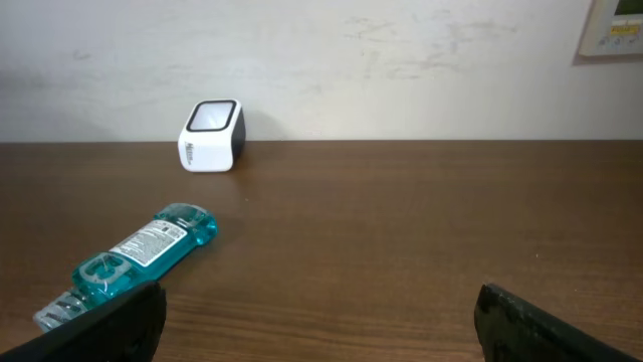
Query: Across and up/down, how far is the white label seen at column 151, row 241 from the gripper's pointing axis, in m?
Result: 0.174 m to the left and 0.126 m down
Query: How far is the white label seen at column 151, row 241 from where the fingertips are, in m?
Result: 0.298 m
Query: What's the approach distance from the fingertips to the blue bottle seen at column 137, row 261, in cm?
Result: 17.9 cm
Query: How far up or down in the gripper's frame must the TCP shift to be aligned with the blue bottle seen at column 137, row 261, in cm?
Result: 13.1 cm down
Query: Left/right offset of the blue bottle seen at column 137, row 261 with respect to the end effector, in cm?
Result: 17.6 cm to the left
